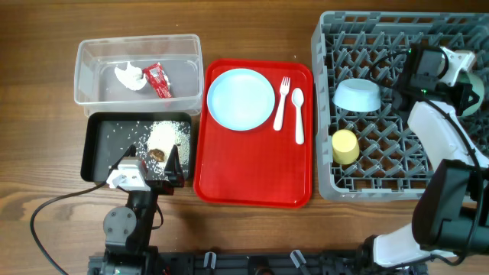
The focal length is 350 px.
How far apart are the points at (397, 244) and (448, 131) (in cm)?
20.8
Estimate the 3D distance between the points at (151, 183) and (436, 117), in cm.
52.0
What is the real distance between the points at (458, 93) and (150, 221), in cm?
66.0
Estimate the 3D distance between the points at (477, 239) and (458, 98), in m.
0.35
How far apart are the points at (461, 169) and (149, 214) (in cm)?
52.7
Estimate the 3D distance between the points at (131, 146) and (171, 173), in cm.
13.3
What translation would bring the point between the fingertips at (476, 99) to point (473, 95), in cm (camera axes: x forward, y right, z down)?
-1.5, -1.7, -0.7
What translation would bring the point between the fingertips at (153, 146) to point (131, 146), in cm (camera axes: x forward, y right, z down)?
0.1, -4.8, 0.0
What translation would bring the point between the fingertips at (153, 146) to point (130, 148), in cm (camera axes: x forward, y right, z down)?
-0.6, -4.9, 0.5
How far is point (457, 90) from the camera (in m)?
0.70
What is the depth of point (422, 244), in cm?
46.7
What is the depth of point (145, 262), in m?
0.64
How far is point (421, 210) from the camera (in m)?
0.49
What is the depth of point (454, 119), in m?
0.56
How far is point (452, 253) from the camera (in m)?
0.50
